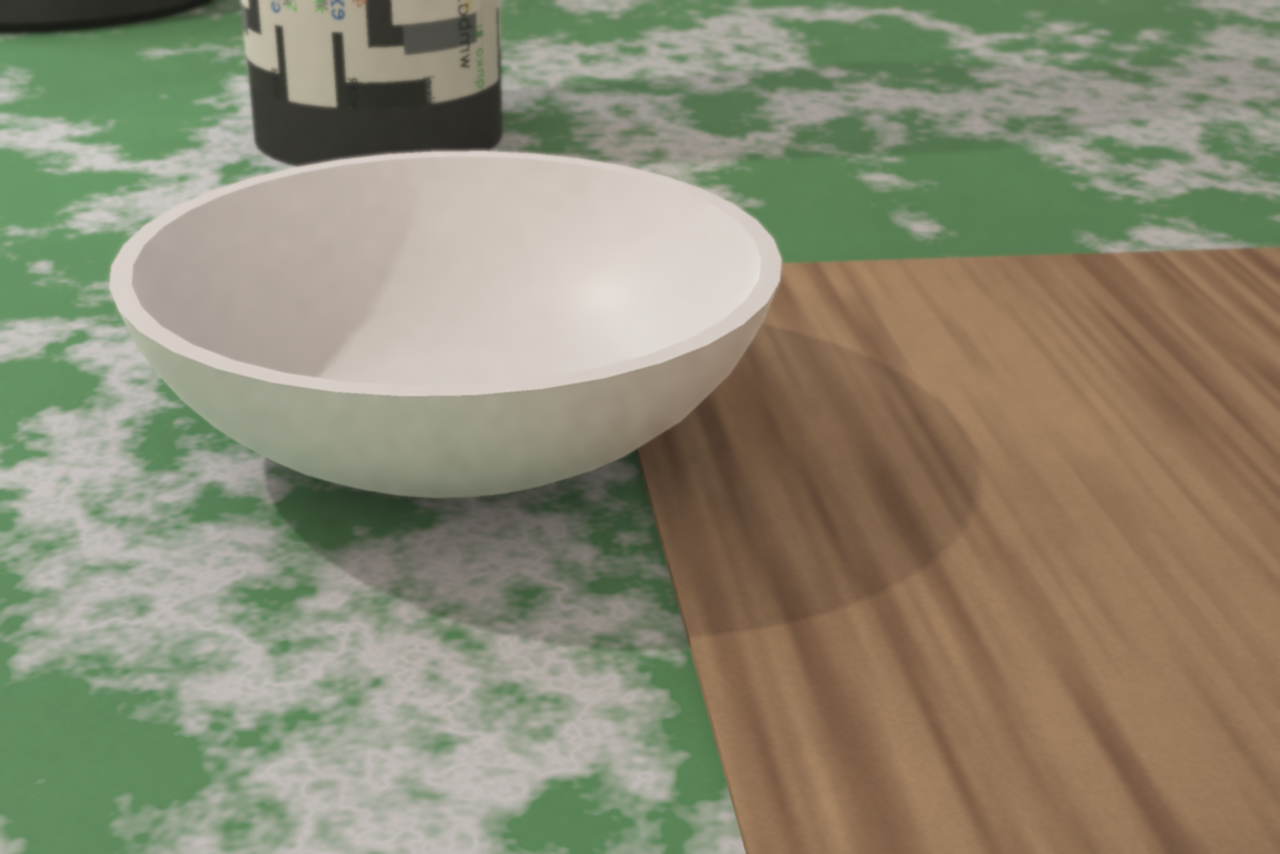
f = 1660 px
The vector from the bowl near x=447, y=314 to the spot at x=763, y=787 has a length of 124 mm.
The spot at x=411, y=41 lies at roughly 358 mm from the camera.
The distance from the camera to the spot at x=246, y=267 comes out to 267 mm.
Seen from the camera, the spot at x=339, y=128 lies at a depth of 365 mm.
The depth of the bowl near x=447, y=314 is 280 mm.
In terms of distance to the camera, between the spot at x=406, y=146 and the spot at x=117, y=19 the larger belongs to the spot at x=117, y=19.
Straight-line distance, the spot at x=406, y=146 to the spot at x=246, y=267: 108 mm.
